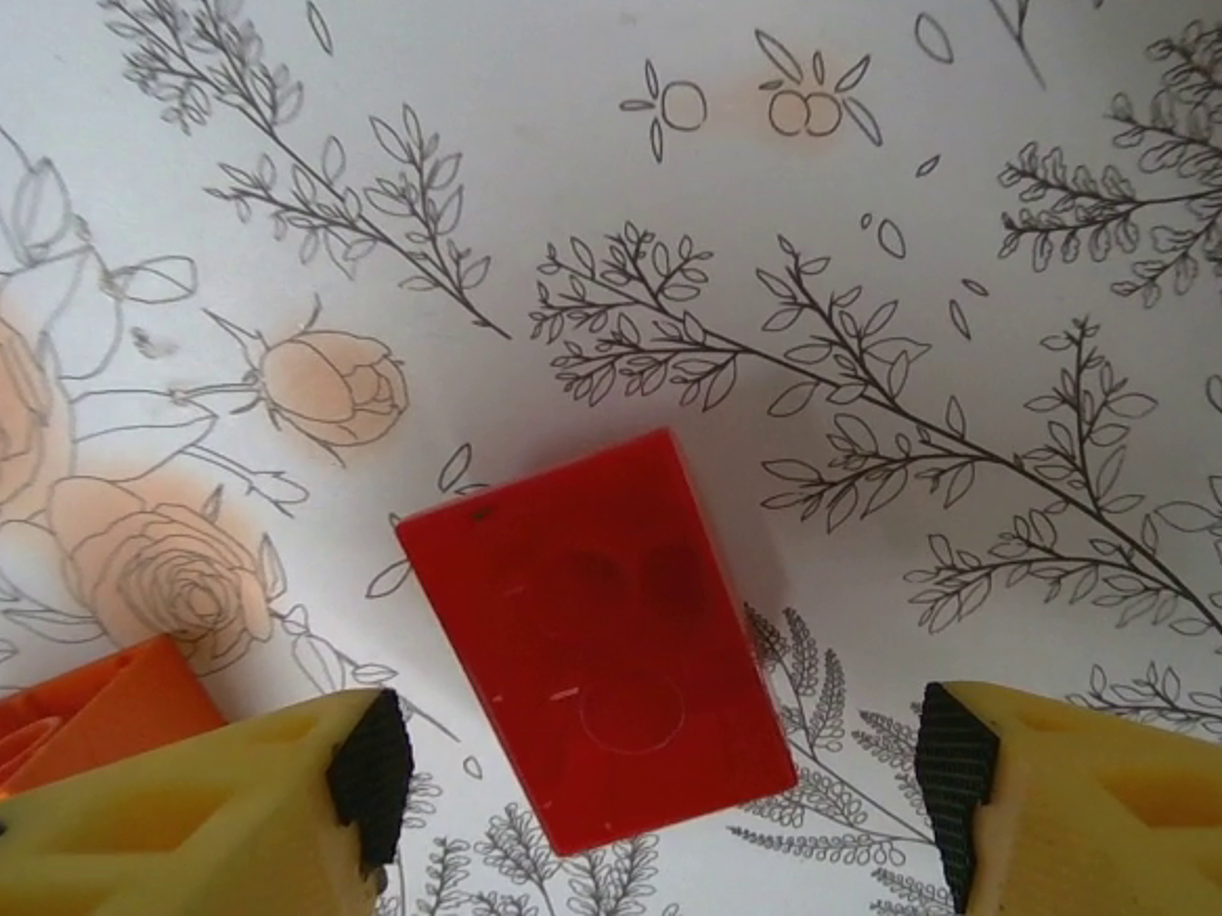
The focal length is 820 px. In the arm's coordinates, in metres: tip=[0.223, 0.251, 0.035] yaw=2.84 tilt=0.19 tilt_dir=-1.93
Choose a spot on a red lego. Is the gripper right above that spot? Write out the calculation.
Red lego: at (577, 590)
Going straight down, the gripper lands at: (665, 713)
Error right in the picture ≈ -0.009 m
Error up in the picture ≈ 0.016 m
Picture right, in the arm's axes = (cos(yaw), sin(yaw)) = (cos(2.84), sin(2.84)) = (-0.955, 0.297)
Picture up, in the arm's axes = (-sin(yaw), cos(yaw)) = (-0.297, -0.955)
Move = error right × picture right + error up × picture up = -0.009 × (-0.955, 0.297) + 0.016 × (-0.297, -0.955) = (0.004, -0.018) m
Goal = tip + move = (0.223, 0.251) + (0.004, -0.018) = (0.227, 0.233) m
Length of the move = √(0.004² + (-0.018)²) = 0.018 m
Lined up (within 0.02 m)? 0.018 < 0.02, so yes
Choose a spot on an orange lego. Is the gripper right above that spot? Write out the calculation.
Orange lego: at (135, 701)
Going straight down, the gripper lands at: (665, 713)
Error right in the picture ≈ -0.071 m
Error up in the picture ≈ -0.005 m
Picture right, in the arm's axes = (cos(yaw), sin(yaw)) = (cos(2.84), sin(2.84)) = (-0.955, 0.297)
Picture up, in the arm's axes = (-sin(yaw), cos(yaw)) = (-0.297, -0.955)
Move = error right × picture right + error up × picture up = -0.071 × (-0.955, 0.297) + (-0.005) × (-0.297, -0.955) = (0.069, -0.016) m
Goal = tip + move = (0.223, 0.251) + (0.069, -0.016) = (0.292, 0.235) m
Length of the move = √(0.069² + (-0.016)²) = 0.071 m
Lined up (within 0.02 m)? 0.071 ≥ 0.02, so no
